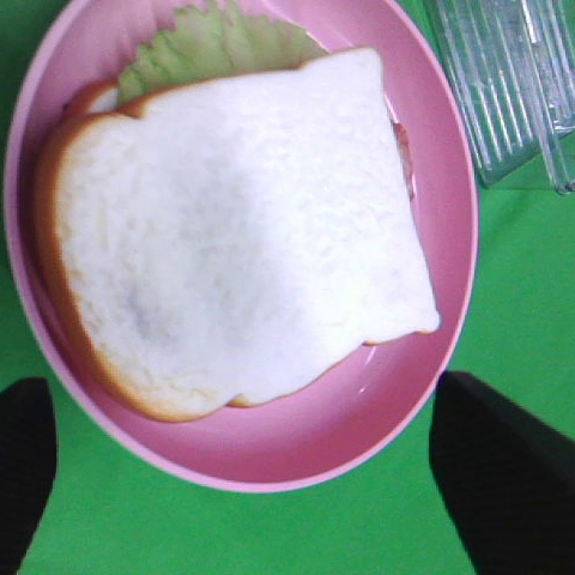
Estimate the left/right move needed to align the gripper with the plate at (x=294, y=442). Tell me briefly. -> 0.023 metres right, approximately.
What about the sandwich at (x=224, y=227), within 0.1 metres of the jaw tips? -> Yep
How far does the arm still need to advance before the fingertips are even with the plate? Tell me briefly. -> Close to 0.098 metres.
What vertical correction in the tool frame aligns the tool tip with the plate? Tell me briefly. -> The plate is 0.083 metres down.
